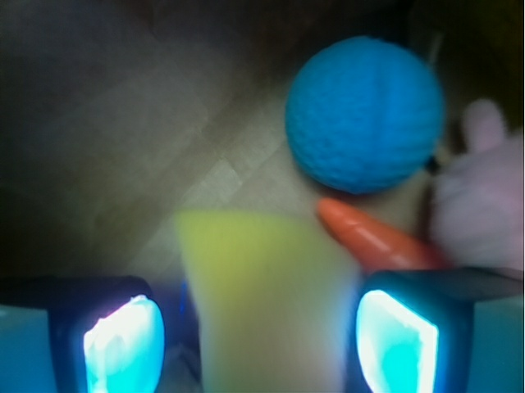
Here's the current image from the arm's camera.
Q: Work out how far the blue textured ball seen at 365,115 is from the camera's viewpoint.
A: 6 cm
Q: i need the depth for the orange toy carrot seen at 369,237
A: 7 cm
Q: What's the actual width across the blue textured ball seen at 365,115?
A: 4 cm
